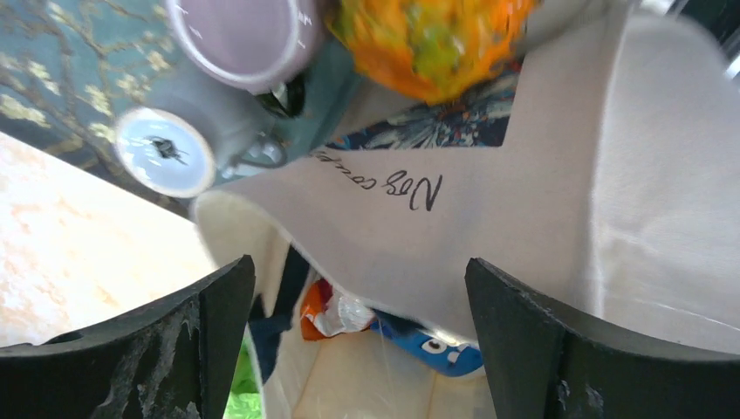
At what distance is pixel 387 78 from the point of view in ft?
0.67

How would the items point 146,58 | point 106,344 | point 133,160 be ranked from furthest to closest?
point 146,58
point 133,160
point 106,344

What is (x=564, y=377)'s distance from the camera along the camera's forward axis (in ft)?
0.25

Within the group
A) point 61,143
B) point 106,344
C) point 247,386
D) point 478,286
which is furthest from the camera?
point 247,386

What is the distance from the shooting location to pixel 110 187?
0.40 meters

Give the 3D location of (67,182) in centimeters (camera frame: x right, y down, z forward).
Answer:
(-32.8, -3.3, 40.4)

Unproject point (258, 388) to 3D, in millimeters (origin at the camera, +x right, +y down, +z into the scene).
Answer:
(-63, 100, 213)

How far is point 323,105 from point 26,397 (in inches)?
11.05

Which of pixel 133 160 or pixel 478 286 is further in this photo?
pixel 133 160

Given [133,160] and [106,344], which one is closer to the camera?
[106,344]

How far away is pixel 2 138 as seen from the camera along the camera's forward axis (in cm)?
37.9

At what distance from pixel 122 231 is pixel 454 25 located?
44.2 cm

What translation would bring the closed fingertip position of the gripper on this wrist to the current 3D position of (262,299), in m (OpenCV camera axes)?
(-0.057, 0.029, 0.062)

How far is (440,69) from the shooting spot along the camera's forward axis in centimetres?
17.9

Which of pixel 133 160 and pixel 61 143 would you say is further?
pixel 61 143

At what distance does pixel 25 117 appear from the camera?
355mm

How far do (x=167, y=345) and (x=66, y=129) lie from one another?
0.38 metres

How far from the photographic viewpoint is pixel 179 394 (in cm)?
8.8

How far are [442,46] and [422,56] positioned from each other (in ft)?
0.04

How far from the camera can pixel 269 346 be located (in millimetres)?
219

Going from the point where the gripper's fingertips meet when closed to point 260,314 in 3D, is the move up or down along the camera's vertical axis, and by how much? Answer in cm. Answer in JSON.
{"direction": "down", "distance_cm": 3.6}

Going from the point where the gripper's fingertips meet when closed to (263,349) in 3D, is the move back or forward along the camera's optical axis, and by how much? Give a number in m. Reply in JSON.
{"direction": "forward", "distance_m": 0.063}

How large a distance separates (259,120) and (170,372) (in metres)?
0.25

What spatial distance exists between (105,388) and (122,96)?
0.34 meters

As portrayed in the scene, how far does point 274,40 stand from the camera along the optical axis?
0.20 metres

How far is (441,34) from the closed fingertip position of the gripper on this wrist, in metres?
0.10

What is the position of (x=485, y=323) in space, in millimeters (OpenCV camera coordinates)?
(38, 37, 124)
